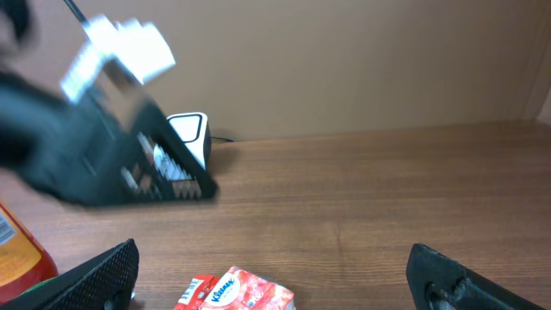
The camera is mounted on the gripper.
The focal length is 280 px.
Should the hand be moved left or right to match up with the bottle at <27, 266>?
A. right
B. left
B. left
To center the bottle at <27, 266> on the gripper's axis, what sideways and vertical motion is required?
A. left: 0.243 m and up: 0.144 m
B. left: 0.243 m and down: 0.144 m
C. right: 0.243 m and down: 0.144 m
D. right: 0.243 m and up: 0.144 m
B. left: 0.243 m and down: 0.144 m
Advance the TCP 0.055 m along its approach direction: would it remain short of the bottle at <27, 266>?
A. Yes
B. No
A. Yes
